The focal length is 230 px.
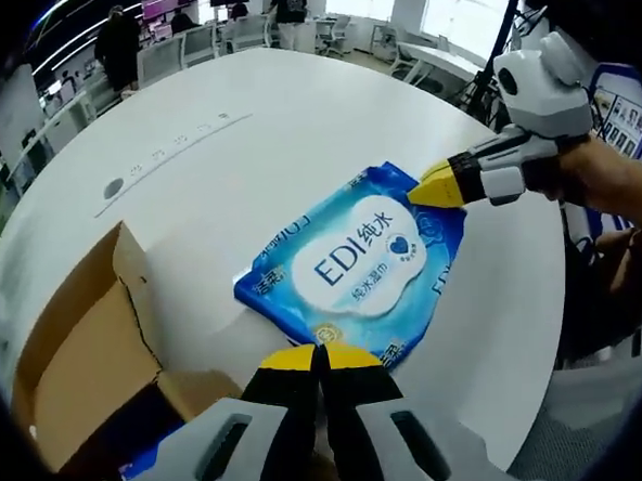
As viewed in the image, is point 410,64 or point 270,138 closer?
point 270,138

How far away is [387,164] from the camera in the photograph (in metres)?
0.19

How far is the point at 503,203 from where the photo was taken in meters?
0.13

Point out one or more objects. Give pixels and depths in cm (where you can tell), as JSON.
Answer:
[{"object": "long cable strip", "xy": [172, 147]}, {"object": "grey disc", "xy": [113, 186]}, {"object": "open cardboard shoe box", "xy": [79, 360]}, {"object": "white table", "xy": [292, 104], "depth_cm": 34.0}]

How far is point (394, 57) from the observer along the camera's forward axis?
10.473 ft

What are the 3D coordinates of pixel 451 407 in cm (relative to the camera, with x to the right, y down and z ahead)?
(10.6, 13.5, 12.5)

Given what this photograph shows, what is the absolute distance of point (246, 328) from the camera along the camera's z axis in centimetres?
15.6

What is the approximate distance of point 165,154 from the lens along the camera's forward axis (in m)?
0.26

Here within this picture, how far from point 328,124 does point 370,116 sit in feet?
0.27

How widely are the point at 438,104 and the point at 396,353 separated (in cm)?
54.7

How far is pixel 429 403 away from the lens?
0.424ft

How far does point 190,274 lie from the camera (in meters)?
0.17

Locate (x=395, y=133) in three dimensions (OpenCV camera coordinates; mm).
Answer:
(113, -163, 310)

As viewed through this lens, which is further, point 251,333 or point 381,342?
point 251,333

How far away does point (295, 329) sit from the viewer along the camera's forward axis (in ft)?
0.42

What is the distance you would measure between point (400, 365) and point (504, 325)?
12.5 centimetres

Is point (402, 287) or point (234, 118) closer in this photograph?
point (402, 287)

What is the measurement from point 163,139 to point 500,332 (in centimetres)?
51.7
